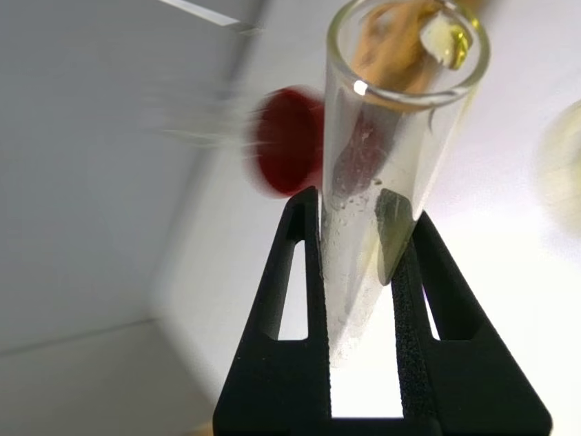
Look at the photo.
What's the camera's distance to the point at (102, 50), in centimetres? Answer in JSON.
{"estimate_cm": 39.7}
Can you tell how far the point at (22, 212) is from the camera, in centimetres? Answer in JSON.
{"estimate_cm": 44.0}
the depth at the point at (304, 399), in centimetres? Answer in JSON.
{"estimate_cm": 7.1}
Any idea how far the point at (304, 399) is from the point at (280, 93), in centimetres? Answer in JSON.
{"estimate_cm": 28.7}
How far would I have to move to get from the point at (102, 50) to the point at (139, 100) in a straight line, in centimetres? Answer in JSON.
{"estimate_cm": 6.1}
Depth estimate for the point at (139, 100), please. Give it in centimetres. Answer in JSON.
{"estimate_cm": 44.7}
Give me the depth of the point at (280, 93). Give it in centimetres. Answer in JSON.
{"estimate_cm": 33.1}
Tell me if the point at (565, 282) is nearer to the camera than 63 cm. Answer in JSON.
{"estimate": true}
